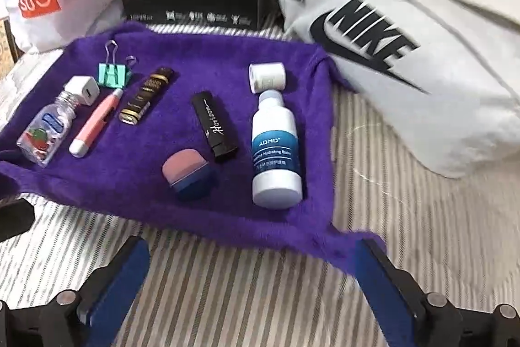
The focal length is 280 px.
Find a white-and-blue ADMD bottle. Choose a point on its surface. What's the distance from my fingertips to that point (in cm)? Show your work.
Where the fingertips would meet: at (253, 241), depth ~ 12.9 cm
White-and-blue ADMD bottle: at (275, 150), depth ~ 20.1 cm
Forward = object depth - fingertip depth = 20.1 - 12.9 = 7.2 cm
Right of the fingertips ~ 1.6 cm
Down from the fingertips ~ -4.6 cm
Total distance = sqrt(forward**2 + right**2 + down**2) = sqrt(7.2**2 + 1.6**2 + (-4.6)**2) = 8.7 cm
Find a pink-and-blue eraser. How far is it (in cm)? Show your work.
Pixel: (188, 172)
Opposite edges: (171, 156), (206, 194)
Apparent size = sqrt((206 - 171)**2 + (194 - 156)**2) = 52 px
True size ~ 4.2 cm
Depth = focal length * true size / apparent size = 280 * 4.2 / 52 = 22.6 cm
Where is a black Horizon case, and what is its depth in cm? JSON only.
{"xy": [214, 126], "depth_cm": 24.3}
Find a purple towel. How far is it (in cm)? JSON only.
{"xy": [136, 172], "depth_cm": 23.2}
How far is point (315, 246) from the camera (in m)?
0.171
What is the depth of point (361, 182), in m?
0.233
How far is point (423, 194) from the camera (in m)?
0.225
